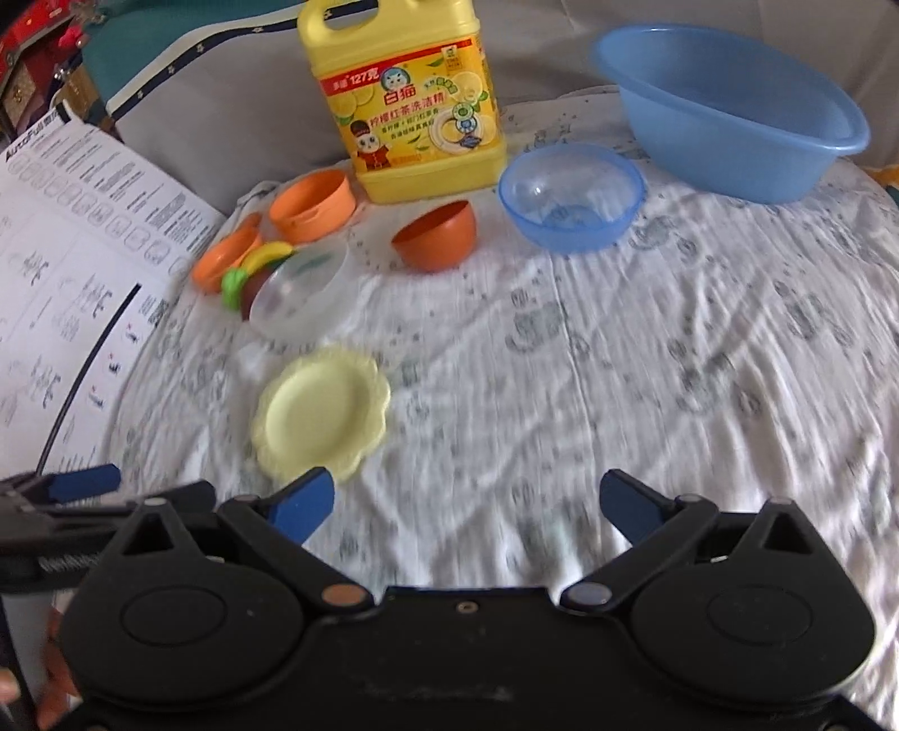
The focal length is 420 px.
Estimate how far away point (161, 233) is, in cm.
48.4
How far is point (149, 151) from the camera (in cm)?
48.6
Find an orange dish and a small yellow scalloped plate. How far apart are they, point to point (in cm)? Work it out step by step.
Orange dish: at (438, 239), depth ≈ 27.4 cm
Small yellow scalloped plate: at (323, 412), depth ≈ 25.6 cm
Gap across the image ≈ 13.6 cm
Depth gap = 27.4 − 25.6 = 1.8 cm
Straight-line distance = √(gap across the image² + depth gap²) = √(13.6² + 1.8²) = 13.7 cm
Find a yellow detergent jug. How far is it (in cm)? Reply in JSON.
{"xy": [404, 80], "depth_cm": 28.3}
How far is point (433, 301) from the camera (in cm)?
29.3
